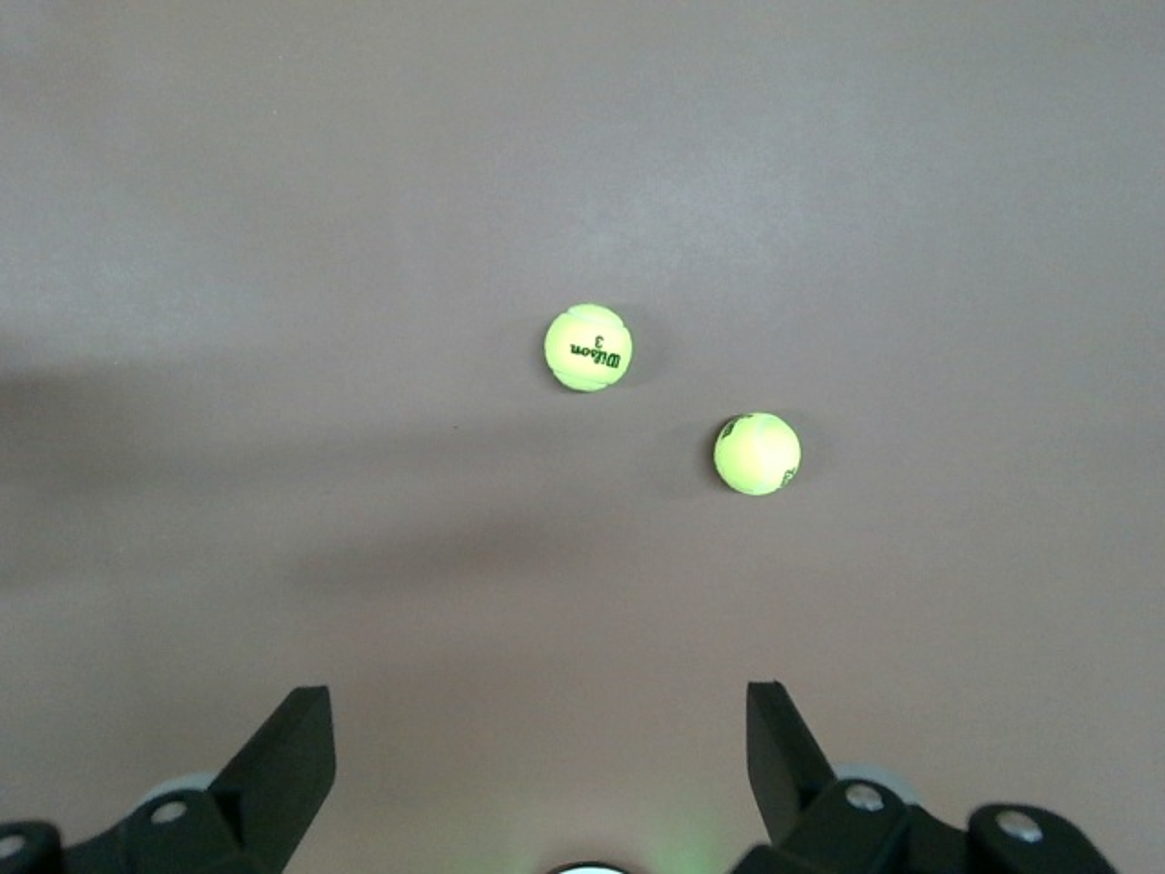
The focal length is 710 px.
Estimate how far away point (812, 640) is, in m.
0.650
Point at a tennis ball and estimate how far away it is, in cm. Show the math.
Location: (588, 337)
Opposite edges: (587, 304), (587, 390)
Apparent size = 390 − 304 = 86 px
Physical size ≈ 6.6 cm
Distance from the camera = focal length × physical size / apparent size = 710 × 6.6 / 86 = 54.5 cm
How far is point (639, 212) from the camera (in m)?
0.579
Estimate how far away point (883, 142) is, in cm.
56.9
